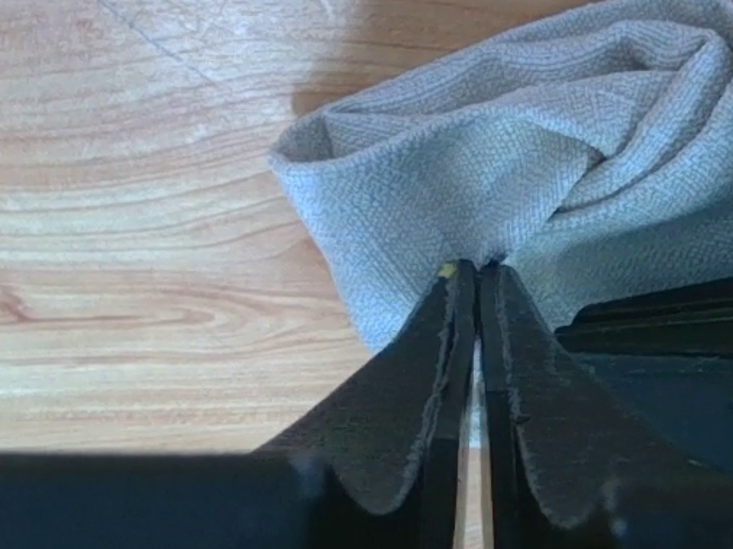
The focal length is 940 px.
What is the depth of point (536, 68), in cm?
15.3
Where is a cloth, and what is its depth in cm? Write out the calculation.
Position in the image: (588, 154)
Opposite edges: (511, 31), (587, 303)
Size in pixels = √((587 - 511)² + (303 - 31)²) = 282 px
Actual size ≈ 4.7 cm
Depth = focal length · actual size / size in pixels = 940 · 4.7 / 282 = 15.7 cm
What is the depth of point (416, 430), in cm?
8.2
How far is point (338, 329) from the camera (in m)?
0.19
